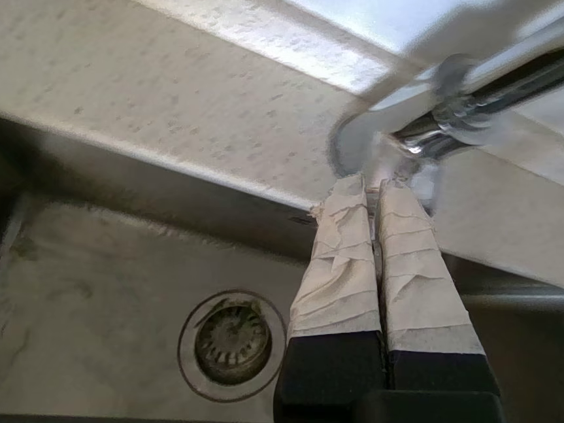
How far away does the point at <0, 41> sit from the point where this was shot? Tell me briefly.
Answer: About 23.9cm from the camera.
How far is the point at <274, 165> from the point at <204, 8>? Tell me briefly.
Answer: 10.2cm or so.
Give the depth of the point at <250, 74> relative to the camera. Tell me briefly.
Answer: Around 28.4cm.
The point at <101, 64> or the point at <32, 249>, farther from camera? Tell me briefly.
Answer: The point at <32, 249>.
Tell me by how much the point at <520, 393> is farther from the camera than the point at <274, 165>. Tell me briefly.
Answer: Approximately 8.9cm.
how far away is the point at <204, 8> from the camera in this shot
Tell me briefly.
Answer: Roughly 25.8cm.
